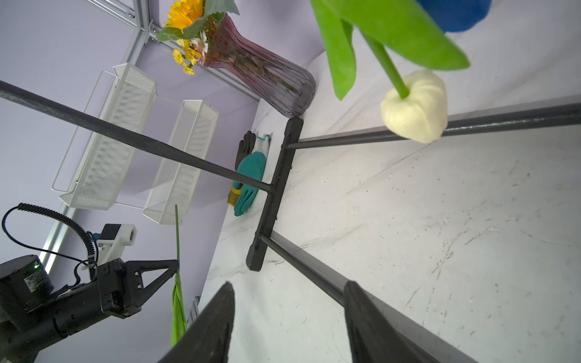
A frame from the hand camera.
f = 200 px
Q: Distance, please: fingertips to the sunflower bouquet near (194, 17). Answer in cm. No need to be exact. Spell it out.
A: thirty-six centimetres
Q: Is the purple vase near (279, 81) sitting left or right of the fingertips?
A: left
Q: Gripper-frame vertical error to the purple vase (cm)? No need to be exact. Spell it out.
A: up seven centimetres
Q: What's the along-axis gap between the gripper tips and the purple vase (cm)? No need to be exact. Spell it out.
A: thirty-nine centimetres
